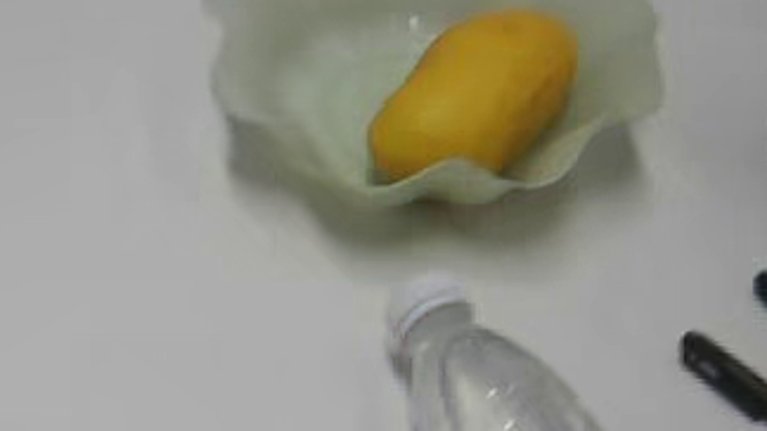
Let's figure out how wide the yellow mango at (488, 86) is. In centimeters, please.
Looks like 6.1 centimeters.

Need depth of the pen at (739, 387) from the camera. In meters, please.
0.459 meters, roughly.

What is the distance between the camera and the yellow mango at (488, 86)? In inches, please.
The depth is 19.9 inches.

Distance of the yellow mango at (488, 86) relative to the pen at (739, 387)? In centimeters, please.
approx 16.2 centimeters

